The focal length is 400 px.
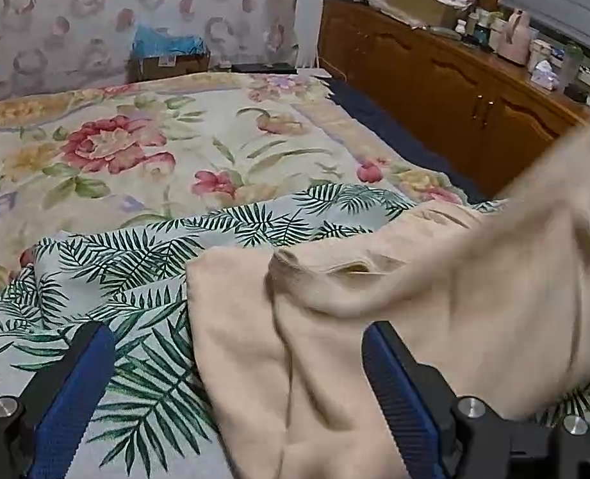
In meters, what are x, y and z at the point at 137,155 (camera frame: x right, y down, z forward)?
(-0.344, -0.187, 0.818)

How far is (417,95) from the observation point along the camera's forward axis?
1.58 metres

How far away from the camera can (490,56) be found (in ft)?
4.54

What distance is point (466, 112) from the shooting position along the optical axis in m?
1.40

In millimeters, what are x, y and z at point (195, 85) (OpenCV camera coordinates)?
(-301, -484, 1157)

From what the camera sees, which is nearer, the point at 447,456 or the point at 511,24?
the point at 447,456

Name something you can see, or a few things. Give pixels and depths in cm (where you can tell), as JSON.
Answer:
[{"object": "palm-leaf cloth", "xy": [145, 394], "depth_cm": 18.8}, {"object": "small garment", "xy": [408, 311]}]

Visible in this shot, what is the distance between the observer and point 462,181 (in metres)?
0.99

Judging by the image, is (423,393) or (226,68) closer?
(423,393)

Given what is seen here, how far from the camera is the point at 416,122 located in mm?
1630

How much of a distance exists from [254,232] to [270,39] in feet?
5.32

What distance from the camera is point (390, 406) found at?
96 mm

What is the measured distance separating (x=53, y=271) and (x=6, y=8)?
148.4 cm

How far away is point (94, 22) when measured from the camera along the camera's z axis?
4.566ft

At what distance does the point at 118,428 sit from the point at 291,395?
0.292 ft

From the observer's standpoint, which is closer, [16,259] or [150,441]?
[150,441]

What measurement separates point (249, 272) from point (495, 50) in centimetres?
173.8

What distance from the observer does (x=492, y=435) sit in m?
0.07
